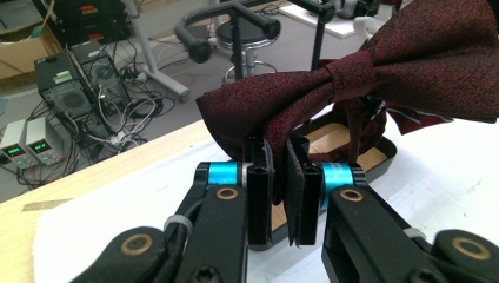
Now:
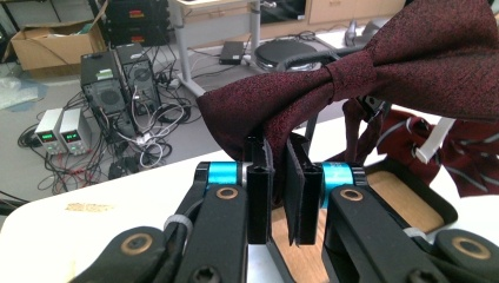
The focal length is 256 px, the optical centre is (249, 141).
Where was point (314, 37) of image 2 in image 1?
[278, 10]
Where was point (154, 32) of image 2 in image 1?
[112, 27]
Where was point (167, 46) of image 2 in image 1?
[127, 40]
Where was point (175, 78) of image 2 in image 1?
[142, 72]
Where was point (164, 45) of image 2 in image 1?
[123, 39]
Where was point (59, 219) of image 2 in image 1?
[15, 221]
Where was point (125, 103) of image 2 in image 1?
[91, 104]
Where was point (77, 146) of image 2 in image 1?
[48, 156]
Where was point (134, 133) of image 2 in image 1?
[107, 134]
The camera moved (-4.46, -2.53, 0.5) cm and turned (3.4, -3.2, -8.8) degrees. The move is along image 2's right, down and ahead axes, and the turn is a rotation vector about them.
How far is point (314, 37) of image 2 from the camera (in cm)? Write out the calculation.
Same point in image 1: (278, 10)
Lens distortion: small
Corrected for the turn = (278, 10) rotated by (-3.4, 3.2, 8.8) degrees = (310, 34)
Parallax in x = 310 - 314 = -4 px, too small to triangulate
Depth by eye ≈ 266.9 cm
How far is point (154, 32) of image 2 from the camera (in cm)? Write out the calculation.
Same point in image 1: (112, 27)
Lens distortion: small
Corrected for the turn = (112, 27) rotated by (-3.4, 3.2, 8.8) degrees = (150, 30)
Parallax in x = 150 - 154 = -4 px, too small to triangulate
Depth by eye ≈ 240.1 cm
